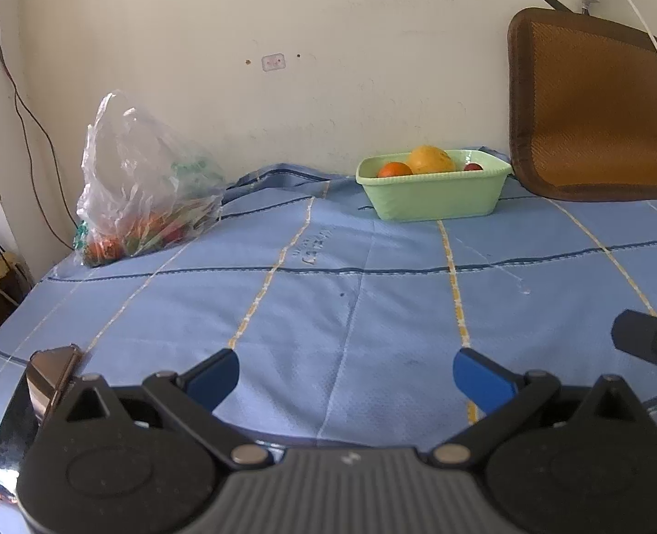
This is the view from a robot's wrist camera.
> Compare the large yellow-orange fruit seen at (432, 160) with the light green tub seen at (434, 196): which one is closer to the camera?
The light green tub
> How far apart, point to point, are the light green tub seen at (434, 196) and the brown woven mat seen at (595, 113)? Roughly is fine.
36 cm
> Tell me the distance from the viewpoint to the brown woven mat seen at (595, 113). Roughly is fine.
38 cm
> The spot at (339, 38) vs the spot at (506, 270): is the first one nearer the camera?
No
